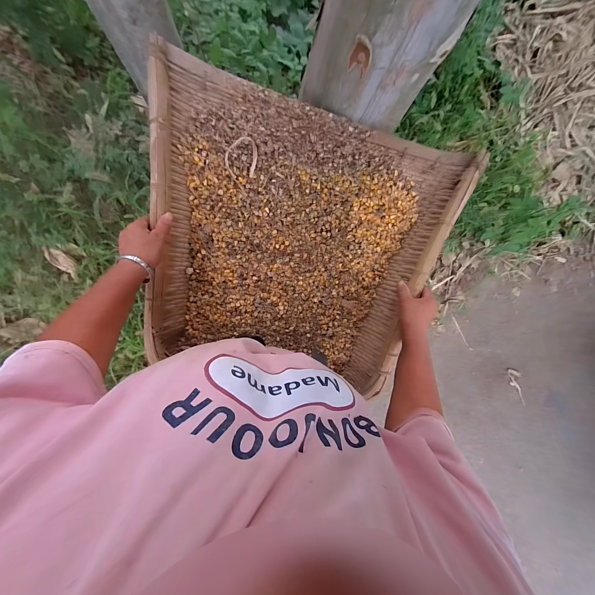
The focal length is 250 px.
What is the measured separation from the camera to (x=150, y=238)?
40.1 cm

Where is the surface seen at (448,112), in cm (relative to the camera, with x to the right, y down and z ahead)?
(76.4, -93.6, 127.5)

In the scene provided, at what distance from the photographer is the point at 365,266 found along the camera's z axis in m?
0.564

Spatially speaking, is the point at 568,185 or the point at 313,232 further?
the point at 568,185

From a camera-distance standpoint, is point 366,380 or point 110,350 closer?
point 110,350

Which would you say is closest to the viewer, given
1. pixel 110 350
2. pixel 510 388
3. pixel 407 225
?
pixel 110 350

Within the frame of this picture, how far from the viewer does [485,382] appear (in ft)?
4.544

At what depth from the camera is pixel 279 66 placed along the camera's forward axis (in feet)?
3.118

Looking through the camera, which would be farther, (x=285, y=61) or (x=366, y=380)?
(x=285, y=61)

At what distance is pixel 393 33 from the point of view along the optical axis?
38.1cm

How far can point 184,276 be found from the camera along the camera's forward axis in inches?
20.57

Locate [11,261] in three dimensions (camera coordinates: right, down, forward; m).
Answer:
(-1.082, -0.135, 0.952)

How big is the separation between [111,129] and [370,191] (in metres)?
0.909

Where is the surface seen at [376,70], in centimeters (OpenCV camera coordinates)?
(13.5, -38.9, 43.0)

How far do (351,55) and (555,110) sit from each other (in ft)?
5.977

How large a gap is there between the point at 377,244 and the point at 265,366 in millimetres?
381

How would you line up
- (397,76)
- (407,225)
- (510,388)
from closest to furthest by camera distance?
(397,76), (407,225), (510,388)

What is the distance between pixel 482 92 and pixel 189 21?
1.605m

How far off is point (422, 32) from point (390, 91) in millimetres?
94

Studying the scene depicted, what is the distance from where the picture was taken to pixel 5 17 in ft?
3.256

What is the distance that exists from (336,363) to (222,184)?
0.473 m

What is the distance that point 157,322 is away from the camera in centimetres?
47.3

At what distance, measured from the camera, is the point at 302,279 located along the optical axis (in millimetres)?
551
